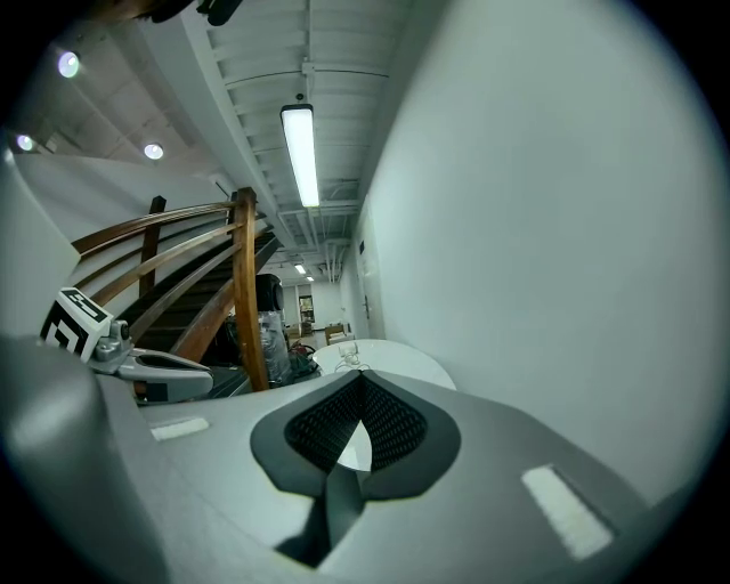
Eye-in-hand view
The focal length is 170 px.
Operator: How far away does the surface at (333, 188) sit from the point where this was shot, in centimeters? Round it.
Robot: 196 centimeters.
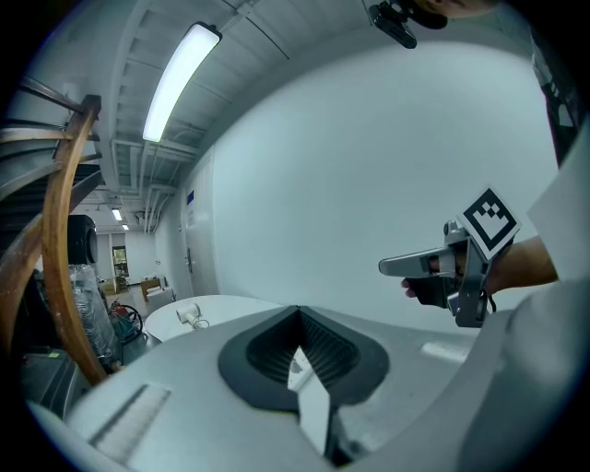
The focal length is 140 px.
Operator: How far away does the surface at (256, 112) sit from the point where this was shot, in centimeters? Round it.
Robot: 77 centimeters.
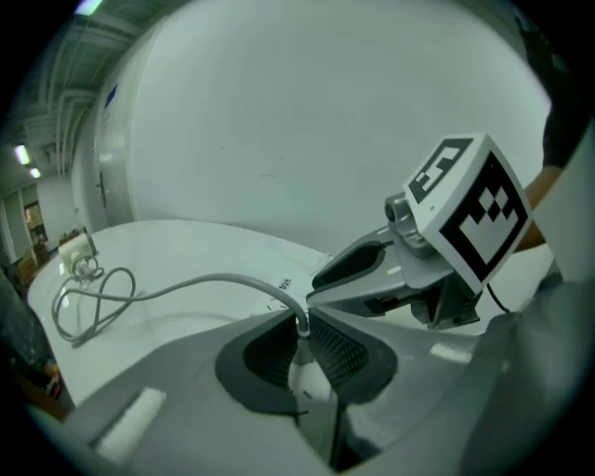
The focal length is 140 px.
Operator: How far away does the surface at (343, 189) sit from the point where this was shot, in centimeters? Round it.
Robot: 36 centimeters.
